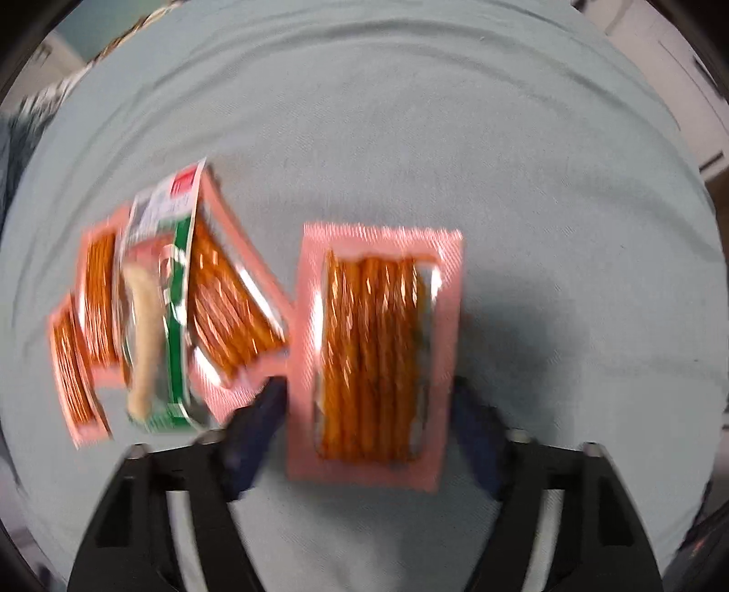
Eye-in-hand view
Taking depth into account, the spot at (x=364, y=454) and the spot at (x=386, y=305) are 5.6 cm apart.
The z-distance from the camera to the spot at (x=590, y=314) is 10.0 cm.
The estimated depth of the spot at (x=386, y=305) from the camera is 10.1 cm.
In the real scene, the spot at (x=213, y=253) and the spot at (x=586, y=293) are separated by 17.0 cm, point to point.
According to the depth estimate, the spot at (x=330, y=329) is 10.2 cm from the camera.
